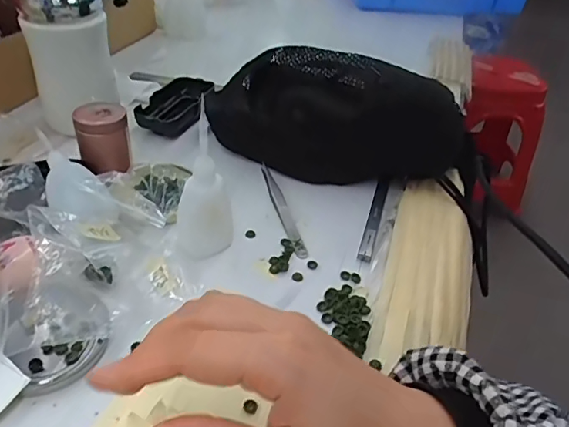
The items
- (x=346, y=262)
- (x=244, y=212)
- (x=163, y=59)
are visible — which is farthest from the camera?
(x=163, y=59)

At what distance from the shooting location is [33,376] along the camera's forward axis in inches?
11.50

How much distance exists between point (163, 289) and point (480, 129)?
166.3 cm

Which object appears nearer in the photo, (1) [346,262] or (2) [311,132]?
(1) [346,262]

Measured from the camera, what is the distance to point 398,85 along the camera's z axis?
43.7 cm

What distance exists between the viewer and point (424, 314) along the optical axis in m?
0.345

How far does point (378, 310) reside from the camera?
0.346 metres

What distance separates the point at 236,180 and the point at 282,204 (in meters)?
0.066

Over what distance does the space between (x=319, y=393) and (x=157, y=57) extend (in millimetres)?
683

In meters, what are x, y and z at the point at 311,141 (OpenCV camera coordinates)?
(0.025, -0.067, 0.454)

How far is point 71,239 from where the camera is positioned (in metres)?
0.319

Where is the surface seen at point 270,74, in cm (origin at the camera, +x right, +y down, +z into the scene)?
(-1.5, -14.2, 49.5)

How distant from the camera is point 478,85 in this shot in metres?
1.742

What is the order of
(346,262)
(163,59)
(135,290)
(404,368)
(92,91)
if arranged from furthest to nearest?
(163,59), (92,91), (346,262), (135,290), (404,368)

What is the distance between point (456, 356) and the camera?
9.65 inches

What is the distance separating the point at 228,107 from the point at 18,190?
0.634 ft

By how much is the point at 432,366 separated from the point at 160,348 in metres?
0.141

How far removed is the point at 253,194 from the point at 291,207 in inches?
1.63

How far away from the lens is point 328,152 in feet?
1.494

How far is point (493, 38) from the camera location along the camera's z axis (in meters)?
2.393

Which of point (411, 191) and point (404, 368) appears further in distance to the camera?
point (411, 191)

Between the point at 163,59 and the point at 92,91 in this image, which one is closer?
the point at 92,91

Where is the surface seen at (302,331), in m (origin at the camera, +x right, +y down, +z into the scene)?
(0.008, 0.049, 0.201)
